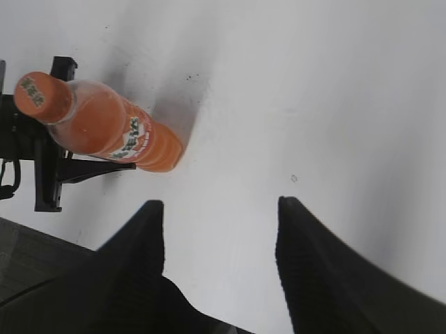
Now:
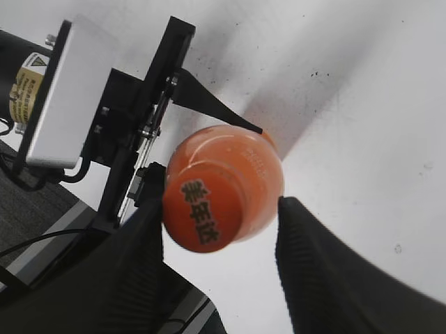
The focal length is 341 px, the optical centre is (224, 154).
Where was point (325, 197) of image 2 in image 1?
[226, 160]
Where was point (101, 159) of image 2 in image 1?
[25, 156]
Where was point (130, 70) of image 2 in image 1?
hidden
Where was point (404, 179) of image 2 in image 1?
[275, 125]
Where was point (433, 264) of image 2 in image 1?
[320, 177]
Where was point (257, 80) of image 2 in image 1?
[152, 96]
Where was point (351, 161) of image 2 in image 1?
[234, 126]
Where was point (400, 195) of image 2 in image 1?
[276, 137]
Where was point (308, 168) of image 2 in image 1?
[207, 143]
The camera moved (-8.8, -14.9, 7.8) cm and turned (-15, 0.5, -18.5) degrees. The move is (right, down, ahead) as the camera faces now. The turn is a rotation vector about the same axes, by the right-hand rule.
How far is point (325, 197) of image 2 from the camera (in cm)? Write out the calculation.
Match in image 1: (226, 160)
Lens distortion: small
Without the rotation = (226, 160) rotated by (15, -0.5, 18.5) degrees = (236, 70)
Shift in y = 70 - 197 = -127 px
Pixels from centre = 70 - 154 = -84 px
Depth = (focal length * move down - pixels from centre * move ahead) / shift = (341 * (-14.9) - (-84) * 7.8) / (-127) = (-5080.9 - (-655.2)) / (-127) = -4425.7 / (-127) = 34.8 cm
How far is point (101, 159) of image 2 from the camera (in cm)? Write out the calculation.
Match in image 1: (25, 156)
Lens distortion: small
Without the rotation = (25, 156) rotated by (15, -0.5, 18.5) degrees = (34, -3)
Shift in y = -3 - 159 = -162 px
Pixels from centre = -3 - 154 = -157 px
Depth = (focal length * move down - pixels from centre * move ahead) / shift = (341 * (-14.9) - (-157) * 7.8) / (-162) = (-5080.9 - (-1224.6)) / (-162) = -3856.3 / (-162) = 23.8 cm
